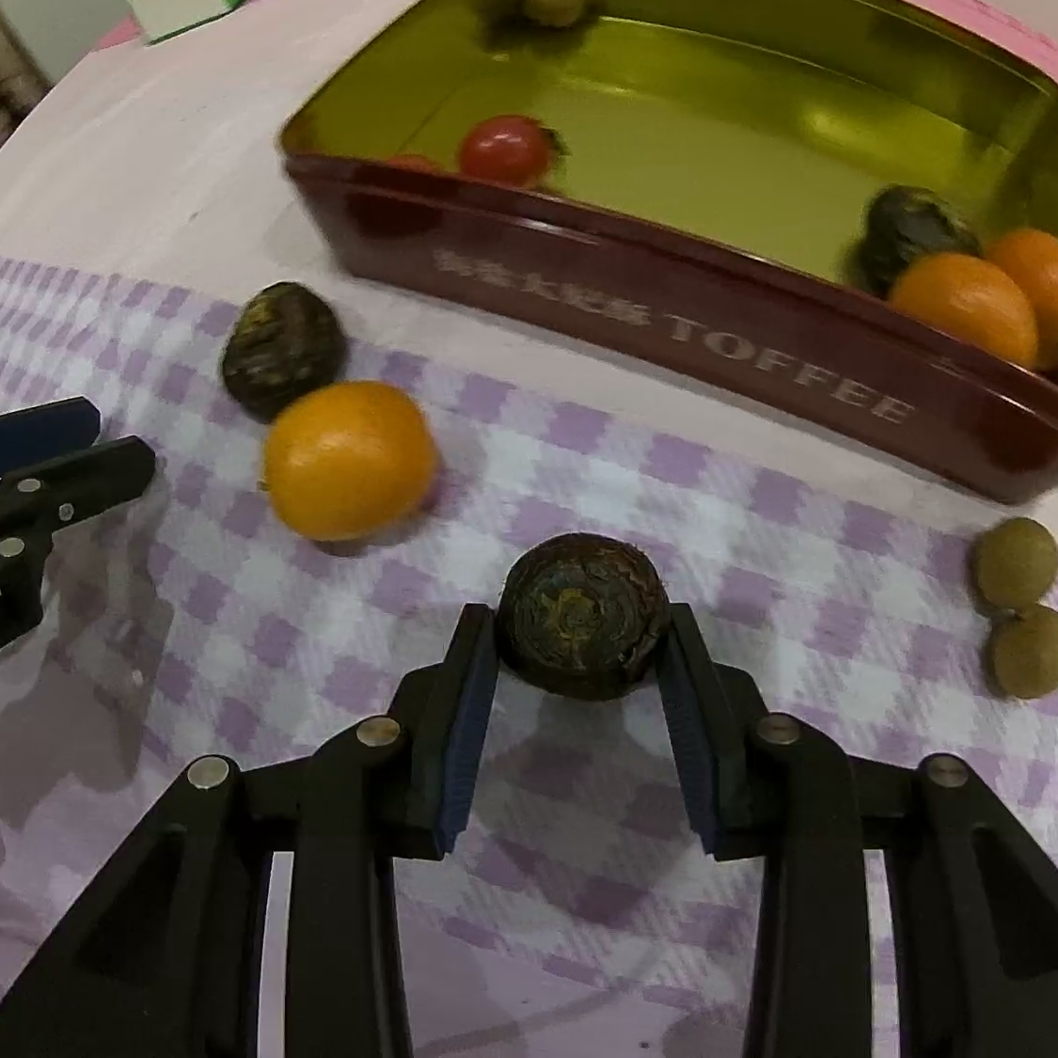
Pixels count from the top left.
Seen from the camera, which direction should I sweep my arm to get from the dark wrinkled fruit at (580, 623) over to the orange at (351, 457): right or left?
a: right b: left
b
Suppose the dark wrinkled fruit at (580, 623) gets packed so it sits right over the orange at (351, 457). In the photo, does the dark wrinkled fruit at (580, 623) move left or right?
a: left b: right
a
If this photo were turned upside down, which would then appear lower in it: the orange at (351, 457) or the dark wrinkled fruit at (580, 623)?
a: the orange b: the dark wrinkled fruit
a
